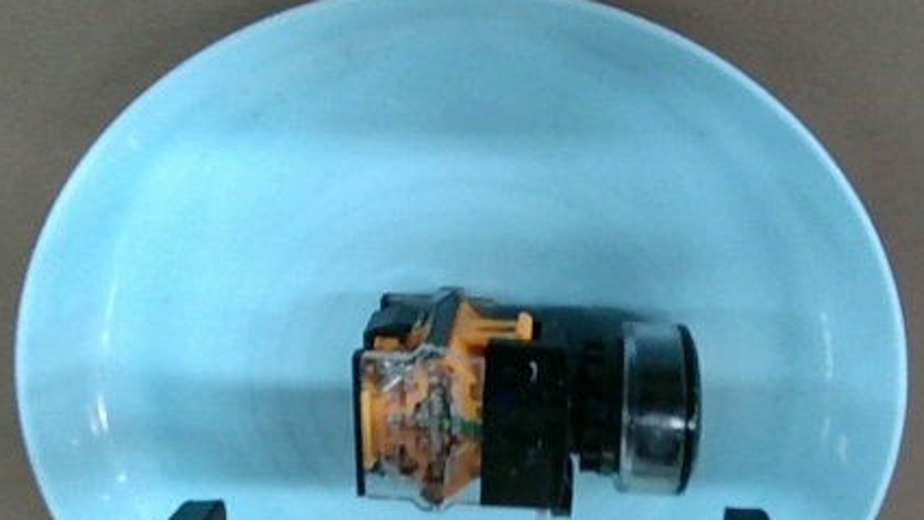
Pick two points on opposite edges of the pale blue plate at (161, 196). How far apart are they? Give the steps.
Physical size ≈ 18.1 cm
Opposite edges: (16, 362), (907, 362)
Size in pixels = 907 - 16 = 891 px
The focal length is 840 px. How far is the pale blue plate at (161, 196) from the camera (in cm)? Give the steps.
Distance = focal length × physical size / size in pixels = 840 × 18.1 / 891 = 17.1 cm
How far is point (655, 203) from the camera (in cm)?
18.0
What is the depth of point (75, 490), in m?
0.183
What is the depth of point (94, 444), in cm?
18.4
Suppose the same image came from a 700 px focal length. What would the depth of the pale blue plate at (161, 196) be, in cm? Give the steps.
Distance = focal length × physical size / size in pixels = 700 × 18.1 / 891 = 14.2 cm
